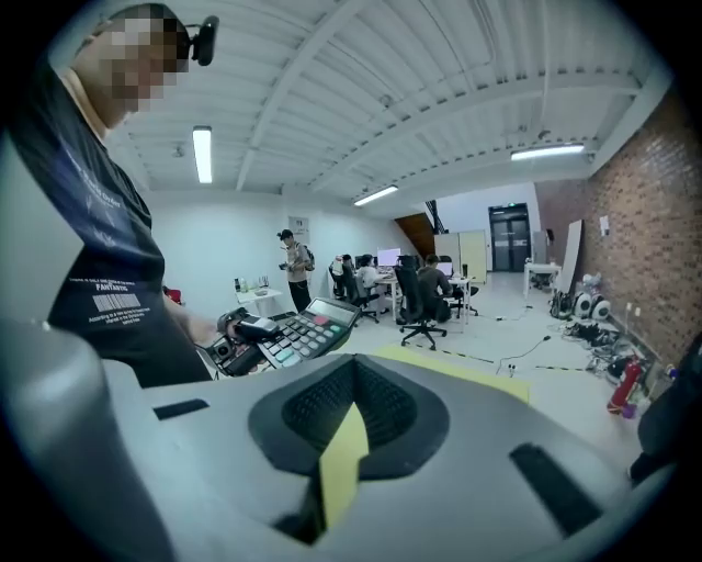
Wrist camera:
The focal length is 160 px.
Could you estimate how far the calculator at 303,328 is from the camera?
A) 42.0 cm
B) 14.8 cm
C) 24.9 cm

C

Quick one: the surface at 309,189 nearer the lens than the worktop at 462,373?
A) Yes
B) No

B

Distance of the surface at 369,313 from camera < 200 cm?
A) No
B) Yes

A

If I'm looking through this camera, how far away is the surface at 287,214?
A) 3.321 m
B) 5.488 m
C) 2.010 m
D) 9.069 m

A

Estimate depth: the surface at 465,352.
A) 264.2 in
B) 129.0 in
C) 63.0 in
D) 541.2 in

C

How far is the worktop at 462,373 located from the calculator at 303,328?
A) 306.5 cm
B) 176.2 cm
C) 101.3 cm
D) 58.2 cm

D

